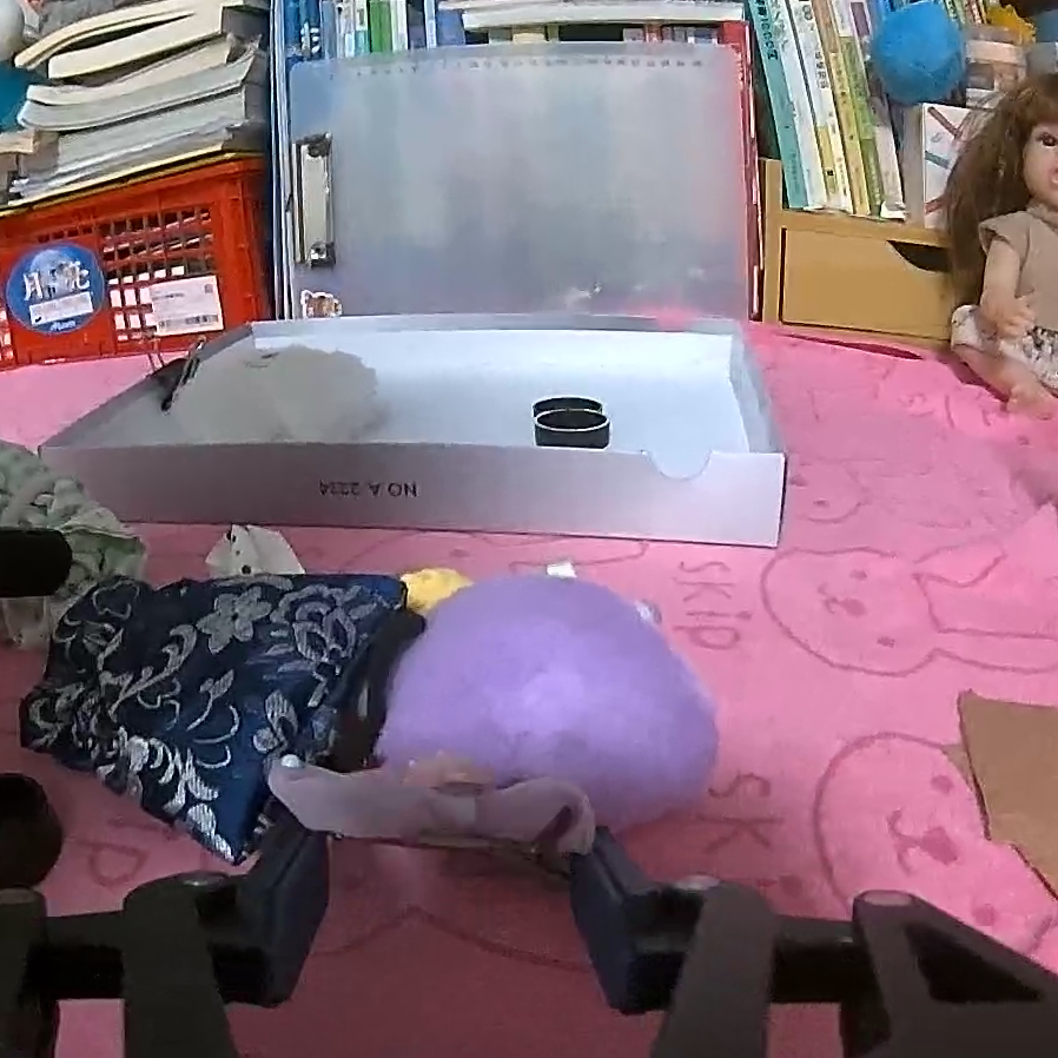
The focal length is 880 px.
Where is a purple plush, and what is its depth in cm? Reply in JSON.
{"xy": [539, 693], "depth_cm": 17.1}
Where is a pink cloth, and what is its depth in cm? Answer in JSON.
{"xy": [868, 610], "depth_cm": 25.4}
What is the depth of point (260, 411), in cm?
38.2
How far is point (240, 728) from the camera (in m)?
0.178
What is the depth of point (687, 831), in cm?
18.6
